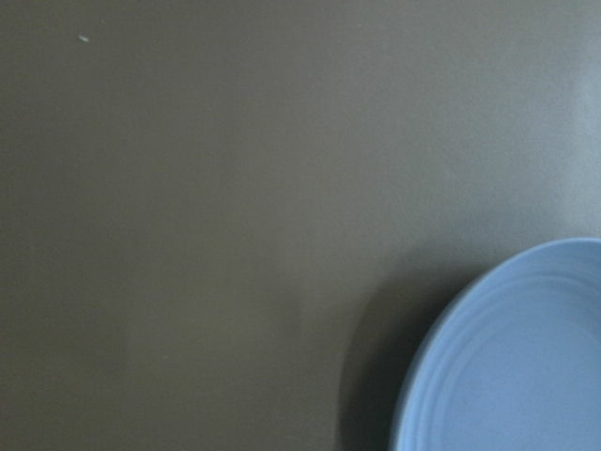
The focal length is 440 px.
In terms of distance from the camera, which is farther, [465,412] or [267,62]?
[465,412]

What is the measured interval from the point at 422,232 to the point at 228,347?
115 mm

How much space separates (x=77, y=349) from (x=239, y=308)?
70 mm

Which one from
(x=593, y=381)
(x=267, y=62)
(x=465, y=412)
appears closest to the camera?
(x=267, y=62)

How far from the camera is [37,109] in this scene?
0.590 ft

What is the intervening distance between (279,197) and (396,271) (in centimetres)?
7.3

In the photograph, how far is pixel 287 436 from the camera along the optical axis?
0.21 metres

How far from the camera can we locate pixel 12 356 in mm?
176

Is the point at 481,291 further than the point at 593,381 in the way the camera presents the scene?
No

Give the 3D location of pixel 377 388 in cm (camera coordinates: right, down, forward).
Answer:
(3.9, 8.2, 22.3)

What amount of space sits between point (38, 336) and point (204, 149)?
10.5 centimetres

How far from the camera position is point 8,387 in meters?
0.17

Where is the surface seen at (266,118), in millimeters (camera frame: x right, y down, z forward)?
(-17, -52, 208)

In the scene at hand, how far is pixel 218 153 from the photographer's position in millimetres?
201

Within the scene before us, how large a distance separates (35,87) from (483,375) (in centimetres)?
25.8

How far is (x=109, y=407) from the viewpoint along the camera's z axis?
186 millimetres

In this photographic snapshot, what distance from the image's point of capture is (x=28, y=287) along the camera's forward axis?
17.8 centimetres

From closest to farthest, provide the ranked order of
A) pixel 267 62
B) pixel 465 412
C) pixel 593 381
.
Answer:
pixel 267 62
pixel 465 412
pixel 593 381

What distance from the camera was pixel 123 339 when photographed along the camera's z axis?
0.19 metres

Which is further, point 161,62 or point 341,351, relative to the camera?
point 341,351

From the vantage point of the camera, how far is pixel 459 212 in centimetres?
24.0

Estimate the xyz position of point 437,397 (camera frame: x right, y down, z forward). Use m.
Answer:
(0.070, 0.087, 0.225)

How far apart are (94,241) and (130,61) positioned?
0.262 feet
